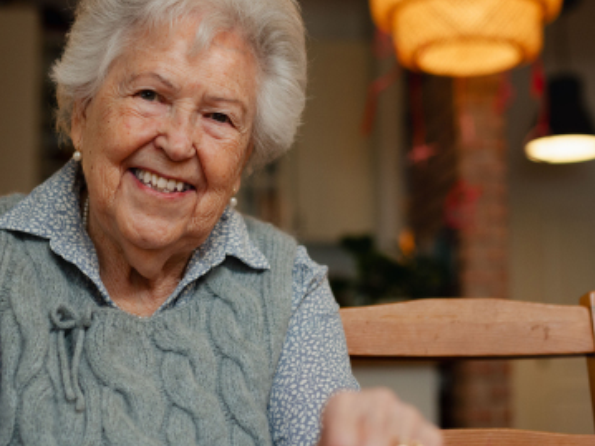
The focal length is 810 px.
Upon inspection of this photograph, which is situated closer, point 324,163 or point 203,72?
point 203,72

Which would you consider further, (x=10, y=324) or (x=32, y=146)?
(x=32, y=146)

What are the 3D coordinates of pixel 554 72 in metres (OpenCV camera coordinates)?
(1.70, -1.00, 5.52)

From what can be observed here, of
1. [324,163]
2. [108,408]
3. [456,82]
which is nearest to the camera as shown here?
[108,408]

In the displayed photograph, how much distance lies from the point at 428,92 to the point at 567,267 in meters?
1.76

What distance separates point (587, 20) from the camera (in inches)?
203

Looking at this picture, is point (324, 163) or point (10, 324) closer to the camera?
point (10, 324)

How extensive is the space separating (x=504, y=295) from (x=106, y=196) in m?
3.06

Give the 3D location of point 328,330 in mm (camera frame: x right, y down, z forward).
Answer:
(41, 144, 1085)

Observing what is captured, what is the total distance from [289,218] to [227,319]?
3.88 meters

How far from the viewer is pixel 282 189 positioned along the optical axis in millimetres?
5027

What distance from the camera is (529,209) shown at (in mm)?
5555

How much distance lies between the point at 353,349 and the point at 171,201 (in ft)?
1.04

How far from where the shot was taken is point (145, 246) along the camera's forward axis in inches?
43.2

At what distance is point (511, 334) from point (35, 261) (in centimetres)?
63

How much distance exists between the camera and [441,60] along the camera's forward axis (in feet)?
8.10

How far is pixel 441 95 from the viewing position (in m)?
4.21

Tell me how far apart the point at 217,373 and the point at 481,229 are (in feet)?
9.49

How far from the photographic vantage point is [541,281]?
17.9 feet

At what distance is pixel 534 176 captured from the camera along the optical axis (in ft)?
18.3

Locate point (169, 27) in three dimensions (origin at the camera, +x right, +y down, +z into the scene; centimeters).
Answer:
(-18, -27, 110)

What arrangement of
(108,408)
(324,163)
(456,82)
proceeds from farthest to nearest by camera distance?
(324,163)
(456,82)
(108,408)

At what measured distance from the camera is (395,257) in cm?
343
